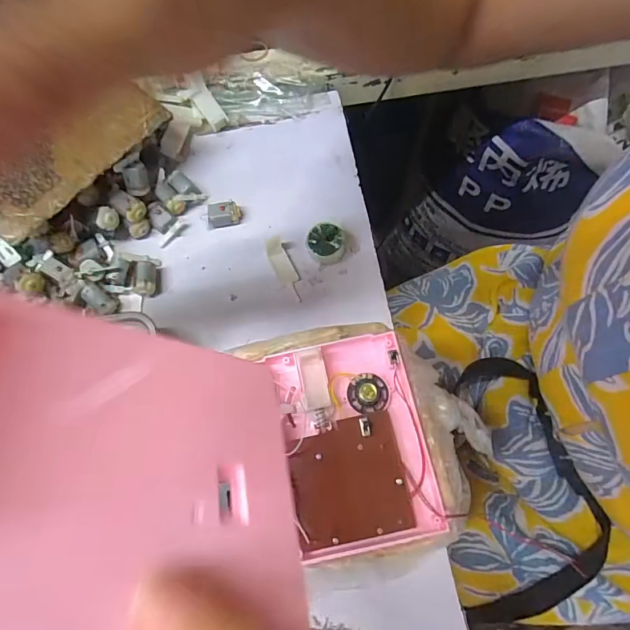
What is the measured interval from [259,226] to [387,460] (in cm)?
22.9

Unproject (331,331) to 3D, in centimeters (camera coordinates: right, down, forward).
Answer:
(1.2, 1.2, 29.5)

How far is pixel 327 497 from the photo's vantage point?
0.265 m

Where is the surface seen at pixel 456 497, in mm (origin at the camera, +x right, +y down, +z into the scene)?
(92, 119, 265)

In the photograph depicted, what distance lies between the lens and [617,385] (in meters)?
0.205

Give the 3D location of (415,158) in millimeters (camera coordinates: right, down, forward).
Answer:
(199, -310, 811)

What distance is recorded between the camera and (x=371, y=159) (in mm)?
800

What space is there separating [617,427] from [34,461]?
9.93 inches

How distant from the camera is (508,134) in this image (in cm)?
58.6

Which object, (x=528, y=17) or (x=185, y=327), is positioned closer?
(x=528, y=17)

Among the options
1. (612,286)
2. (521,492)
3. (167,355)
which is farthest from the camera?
(521,492)

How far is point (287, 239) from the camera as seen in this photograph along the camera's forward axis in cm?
36.9

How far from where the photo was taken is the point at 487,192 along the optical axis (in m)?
0.677

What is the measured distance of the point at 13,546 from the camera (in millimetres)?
87

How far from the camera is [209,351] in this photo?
0.517ft

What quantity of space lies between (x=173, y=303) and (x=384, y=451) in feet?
0.695

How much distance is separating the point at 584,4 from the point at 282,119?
0.268 meters

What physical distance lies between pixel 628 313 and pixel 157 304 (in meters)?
0.324

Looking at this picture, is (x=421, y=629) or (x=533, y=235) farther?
(x=533, y=235)

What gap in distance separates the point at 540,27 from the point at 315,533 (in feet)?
1.055

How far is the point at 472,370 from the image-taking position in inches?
14.40

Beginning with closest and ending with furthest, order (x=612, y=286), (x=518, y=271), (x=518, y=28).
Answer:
(x=612, y=286) → (x=518, y=28) → (x=518, y=271)
